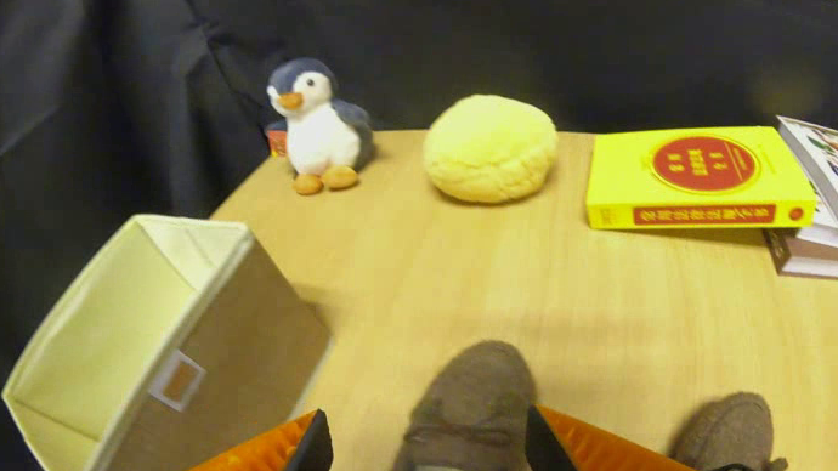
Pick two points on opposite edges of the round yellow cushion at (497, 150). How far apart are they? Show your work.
Actual size ≈ 16.8 cm
Endpoints: (422, 144), (558, 155)
Apparent size = √((558 - 422)² + (155 - 144)²) = 136 px
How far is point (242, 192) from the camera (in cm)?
67.3
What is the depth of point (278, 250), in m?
0.523
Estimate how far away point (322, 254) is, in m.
0.502
